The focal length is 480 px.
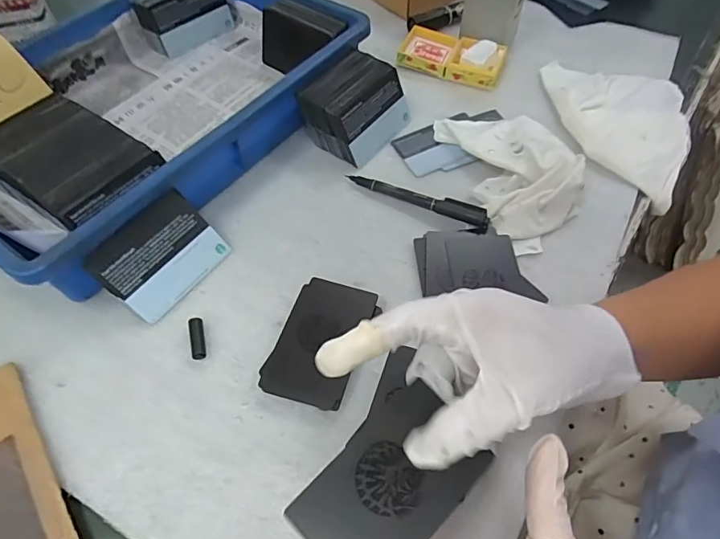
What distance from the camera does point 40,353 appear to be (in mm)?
347

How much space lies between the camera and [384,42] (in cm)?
55.4

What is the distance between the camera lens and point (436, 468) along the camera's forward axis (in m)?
0.206

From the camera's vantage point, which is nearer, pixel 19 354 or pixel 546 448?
pixel 546 448

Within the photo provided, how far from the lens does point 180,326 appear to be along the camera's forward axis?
0.360 meters

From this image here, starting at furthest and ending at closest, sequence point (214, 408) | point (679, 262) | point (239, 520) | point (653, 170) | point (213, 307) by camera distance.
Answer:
point (679, 262)
point (653, 170)
point (213, 307)
point (214, 408)
point (239, 520)

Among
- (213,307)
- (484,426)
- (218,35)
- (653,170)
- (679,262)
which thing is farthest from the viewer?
(679,262)

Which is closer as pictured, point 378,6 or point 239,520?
point 239,520

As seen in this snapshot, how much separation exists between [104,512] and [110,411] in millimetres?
63

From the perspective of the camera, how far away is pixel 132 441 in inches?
12.30

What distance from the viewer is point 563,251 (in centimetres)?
38.8

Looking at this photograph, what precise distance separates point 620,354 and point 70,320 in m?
0.370

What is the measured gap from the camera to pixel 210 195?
420 mm

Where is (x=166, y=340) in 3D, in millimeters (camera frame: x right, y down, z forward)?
(-141, 53, 354)

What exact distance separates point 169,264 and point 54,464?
15.1 cm

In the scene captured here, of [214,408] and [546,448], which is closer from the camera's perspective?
[546,448]

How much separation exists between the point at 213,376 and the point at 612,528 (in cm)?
31.3

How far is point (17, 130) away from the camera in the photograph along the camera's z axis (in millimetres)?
409

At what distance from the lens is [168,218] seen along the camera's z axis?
37.9 centimetres

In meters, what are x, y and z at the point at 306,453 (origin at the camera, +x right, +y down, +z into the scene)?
(-0.034, 0.118, 0.300)

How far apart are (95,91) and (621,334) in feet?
1.737

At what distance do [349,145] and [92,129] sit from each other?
0.213 metres

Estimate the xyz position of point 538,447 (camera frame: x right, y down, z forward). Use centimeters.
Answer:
(8.3, 8.3, 21.2)
